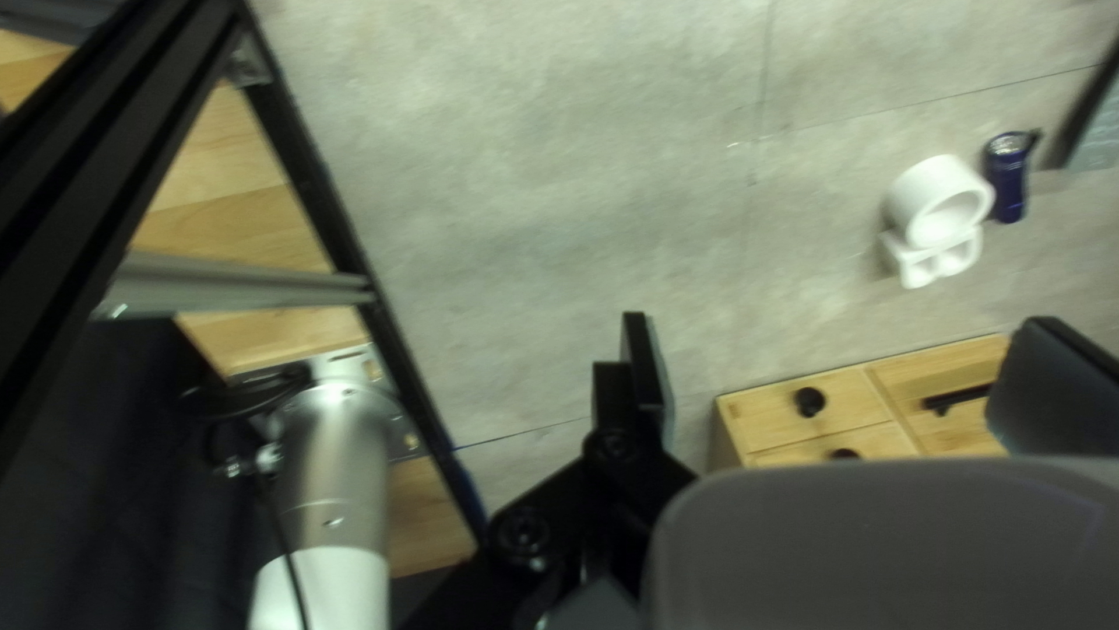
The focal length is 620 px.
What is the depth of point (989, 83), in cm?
46.7
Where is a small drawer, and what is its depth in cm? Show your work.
Pixel: (763, 420)
Edge pixels: (724, 427), (876, 391)
Apparent span = sqrt((876 - 724)**2 + (427 - 391)**2) = 156 px
Physical span ~ 16.8 cm
Depth = focal length * physical span / apparent span = 620 * 16.8 / 156 = 66.8 cm
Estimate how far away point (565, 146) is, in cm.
44.3
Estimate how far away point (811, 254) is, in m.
0.564
